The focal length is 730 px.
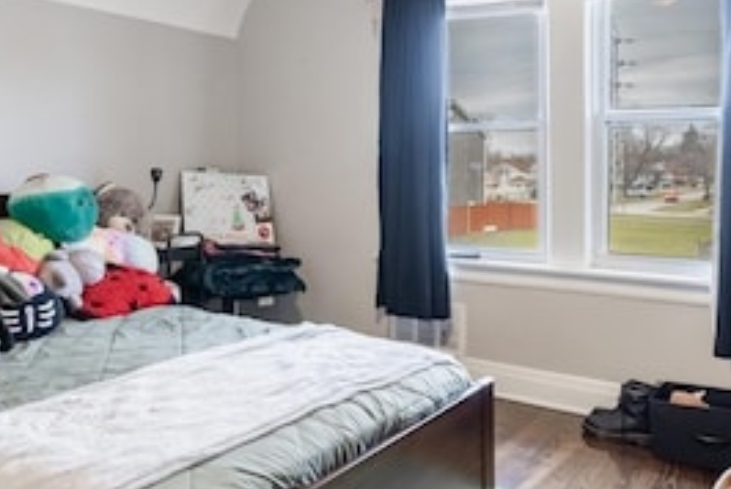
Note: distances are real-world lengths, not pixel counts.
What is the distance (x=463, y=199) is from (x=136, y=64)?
1.97 metres

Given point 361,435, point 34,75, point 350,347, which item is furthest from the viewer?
point 34,75

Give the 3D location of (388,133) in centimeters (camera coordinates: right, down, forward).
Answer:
(10, -59, 381)

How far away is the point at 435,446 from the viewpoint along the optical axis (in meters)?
2.18

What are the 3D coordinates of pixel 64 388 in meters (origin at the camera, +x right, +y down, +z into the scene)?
(-0.86, 0.40, 2.04)

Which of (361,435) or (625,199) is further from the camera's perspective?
(625,199)

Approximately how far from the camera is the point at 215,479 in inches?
60.5

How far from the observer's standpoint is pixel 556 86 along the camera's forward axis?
3.51 meters

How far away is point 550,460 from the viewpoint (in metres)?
3.05

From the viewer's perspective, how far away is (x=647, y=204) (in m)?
3.49

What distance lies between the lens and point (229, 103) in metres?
4.53

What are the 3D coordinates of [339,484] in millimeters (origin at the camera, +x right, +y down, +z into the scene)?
(-73, 550, 1764)

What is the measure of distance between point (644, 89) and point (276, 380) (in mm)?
2294

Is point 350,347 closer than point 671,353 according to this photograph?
Yes

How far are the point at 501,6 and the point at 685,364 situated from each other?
1848 mm

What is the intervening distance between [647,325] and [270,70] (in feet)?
8.16

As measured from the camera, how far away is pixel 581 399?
11.7 feet

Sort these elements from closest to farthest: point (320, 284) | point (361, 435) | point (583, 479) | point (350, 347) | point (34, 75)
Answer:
point (361, 435), point (350, 347), point (583, 479), point (34, 75), point (320, 284)

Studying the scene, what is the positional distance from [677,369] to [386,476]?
1875mm

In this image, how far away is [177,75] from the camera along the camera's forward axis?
4.23 metres

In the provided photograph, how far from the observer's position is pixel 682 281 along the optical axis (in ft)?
10.8

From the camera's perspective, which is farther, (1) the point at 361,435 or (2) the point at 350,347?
(2) the point at 350,347

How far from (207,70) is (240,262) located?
4.33ft
